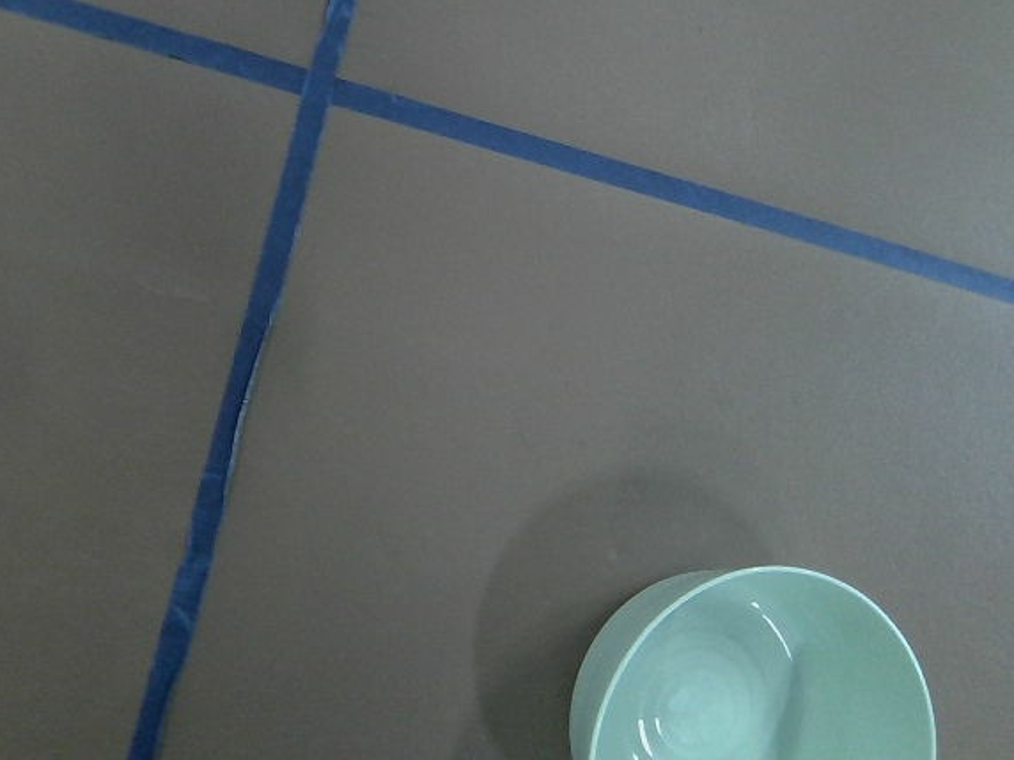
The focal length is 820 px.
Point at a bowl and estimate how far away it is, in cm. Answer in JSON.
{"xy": [752, 663], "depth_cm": 29.3}
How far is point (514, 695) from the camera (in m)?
0.282
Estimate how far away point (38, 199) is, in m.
0.259
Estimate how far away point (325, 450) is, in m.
0.273
